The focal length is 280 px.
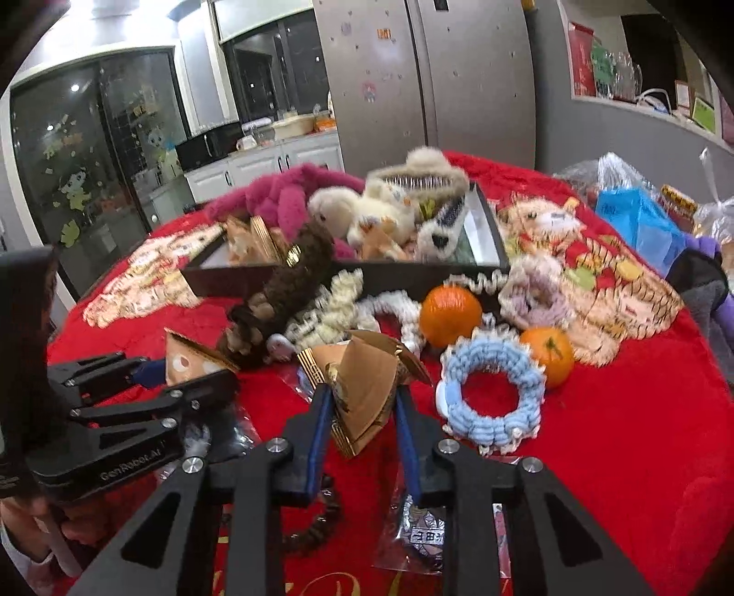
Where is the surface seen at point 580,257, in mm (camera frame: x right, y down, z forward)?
(221, -60, 218)

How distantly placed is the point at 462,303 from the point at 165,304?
0.323 meters

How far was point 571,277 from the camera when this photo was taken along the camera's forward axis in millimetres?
208

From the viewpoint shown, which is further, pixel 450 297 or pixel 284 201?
pixel 284 201

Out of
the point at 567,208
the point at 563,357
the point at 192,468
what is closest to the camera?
the point at 192,468

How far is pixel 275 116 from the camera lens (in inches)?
68.21

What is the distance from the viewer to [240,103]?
1.657 metres

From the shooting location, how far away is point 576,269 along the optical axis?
0.214m

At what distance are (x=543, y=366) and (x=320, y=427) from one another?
0.394ft

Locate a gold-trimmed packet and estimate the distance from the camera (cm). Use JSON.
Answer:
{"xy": [363, 390], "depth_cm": 10.9}

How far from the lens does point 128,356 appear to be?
22.4 centimetres

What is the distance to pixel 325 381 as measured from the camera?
0.387 ft

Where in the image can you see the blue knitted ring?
(493,399)

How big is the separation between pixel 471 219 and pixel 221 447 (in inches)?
12.46

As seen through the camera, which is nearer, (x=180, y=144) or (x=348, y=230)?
(x=348, y=230)

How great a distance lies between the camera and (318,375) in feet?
0.410

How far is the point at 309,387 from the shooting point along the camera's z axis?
16.7cm

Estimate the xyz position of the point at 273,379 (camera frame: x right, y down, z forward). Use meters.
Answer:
(-0.059, 0.043, 0.180)

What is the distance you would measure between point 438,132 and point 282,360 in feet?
3.930
